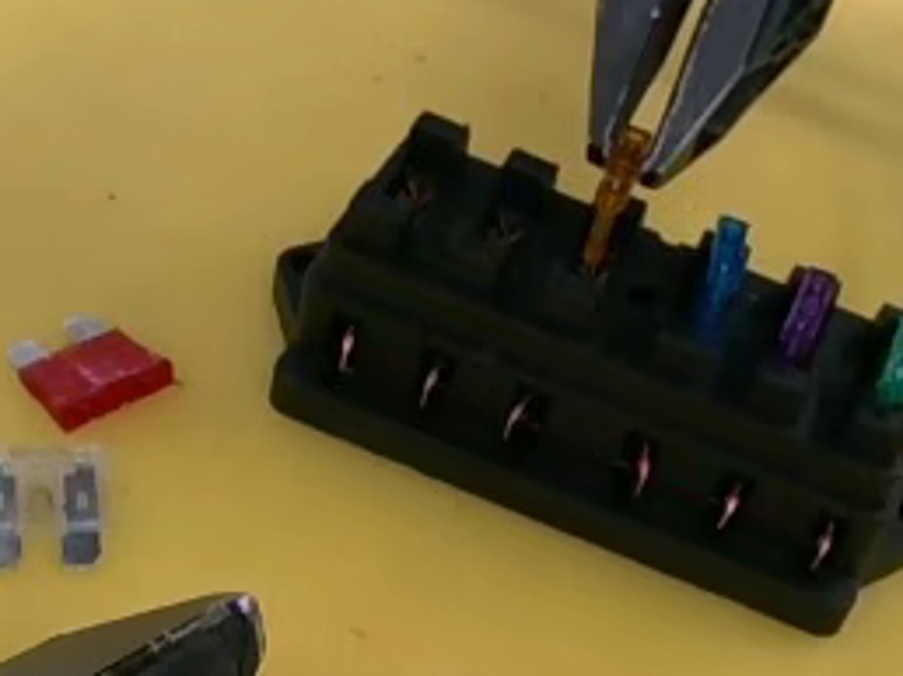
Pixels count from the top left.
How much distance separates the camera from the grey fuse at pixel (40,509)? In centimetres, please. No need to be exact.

19 centimetres

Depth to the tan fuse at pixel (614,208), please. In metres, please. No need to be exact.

0.20 metres

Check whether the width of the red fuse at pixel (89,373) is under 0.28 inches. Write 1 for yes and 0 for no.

0

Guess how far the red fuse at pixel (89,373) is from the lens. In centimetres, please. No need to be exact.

21 centimetres

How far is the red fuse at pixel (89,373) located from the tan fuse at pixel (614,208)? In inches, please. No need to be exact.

3 inches

